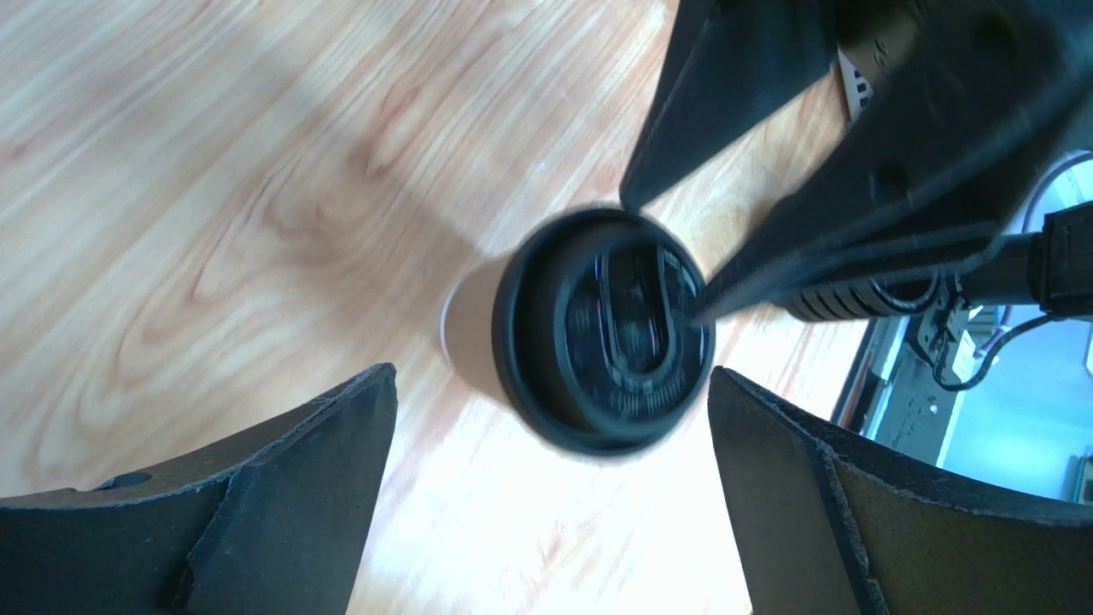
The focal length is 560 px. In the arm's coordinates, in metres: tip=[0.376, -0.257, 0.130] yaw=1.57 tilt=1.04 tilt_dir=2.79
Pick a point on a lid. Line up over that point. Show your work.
Lid: at (603, 330)
Spot straight below the gripper: (510, 378)
Gap right in the picture ~ 0.025 m
Gap up in the picture ~ 0.015 m
Picture right, in the arm's axes = (cos(yaw), sin(yaw)) = (cos(1.57), sin(1.57)) = (0.001, 1.000)
Picture up, in the arm's axes = (-sin(yaw), cos(yaw)) = (-1.000, 0.001)
Move = gap right * picture right + gap up * picture up = 0.025 * (0.001, 1.000) + 0.015 * (-1.000, 0.001) = (-0.015, 0.025) m
Target = tip + move = (0.376, -0.257) + (-0.015, 0.025) = (0.361, -0.232) m
Distance to move = sqrt((-0.015)**2 + 0.025**2) = 0.029 m
Lined up before moving (within 0.02 m)? 0.029 >= 0.02, so no
